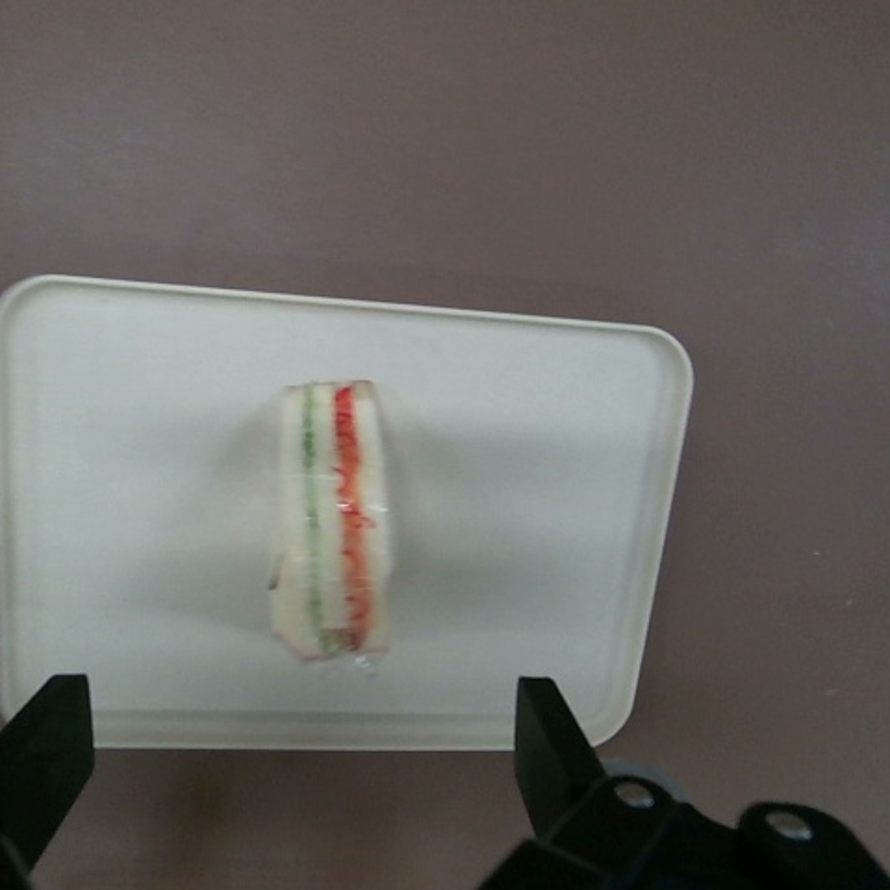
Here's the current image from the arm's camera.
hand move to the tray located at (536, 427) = right by 4 in, then up by 1 in, then forward by 10 in
